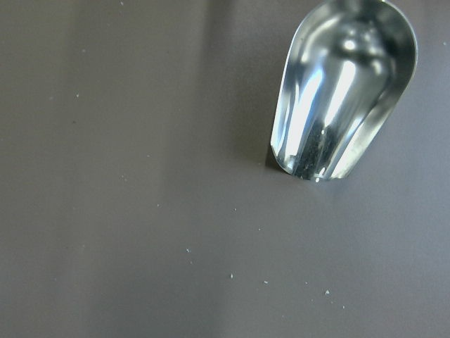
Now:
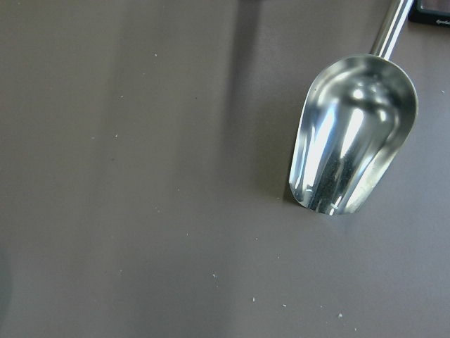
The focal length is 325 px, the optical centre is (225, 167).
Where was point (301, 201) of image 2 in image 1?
[285, 167]
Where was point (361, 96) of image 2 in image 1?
[353, 46]
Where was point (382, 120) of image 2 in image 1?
[377, 73]
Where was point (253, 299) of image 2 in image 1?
[231, 276]
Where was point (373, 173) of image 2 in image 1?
[365, 134]
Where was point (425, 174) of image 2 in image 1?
[424, 137]
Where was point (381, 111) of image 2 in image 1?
[376, 63]
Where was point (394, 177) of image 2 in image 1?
[389, 139]
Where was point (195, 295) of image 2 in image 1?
[167, 271]
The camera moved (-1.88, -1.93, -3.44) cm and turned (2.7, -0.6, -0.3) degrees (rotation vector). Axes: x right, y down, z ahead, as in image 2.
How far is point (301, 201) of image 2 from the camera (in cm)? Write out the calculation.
Same point in image 1: (285, 167)
Lens distortion: small
With the camera's turn undone = (285, 167) rotated by (-2.7, 0.6, 0.3) degrees = (289, 183)
Disparity in y = 183 - 201 = -18 px
Pixels from centre = 183 - 167 = 16 px
Depth = (focal length * move down - pixels from centre * move ahead) / disparity = (325 * (-1.93) - 16 * (-3.44)) / (-18) = (-627.25 - (-55.04)) / (-18) = -572.21 / (-18) = 31.8 cm
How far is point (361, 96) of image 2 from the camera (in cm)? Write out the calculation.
Same point in image 1: (353, 46)
Lens distortion: small
With the camera's turn undone = (353, 46) rotated by (-2.7, 0.6, 0.3) degrees = (355, 63)
Disparity in y = 63 - 96 = -33 px
Pixels from centre = 63 - 167 = -104 px
Depth = (focal length * move down - pixels from centre * move ahead) / disparity = (325 * (-1.93) - (-104) * (-3.44)) / (-33) = (-627.25 - 357.76) / (-33) = -985.01 / (-33) = 29.8 cm
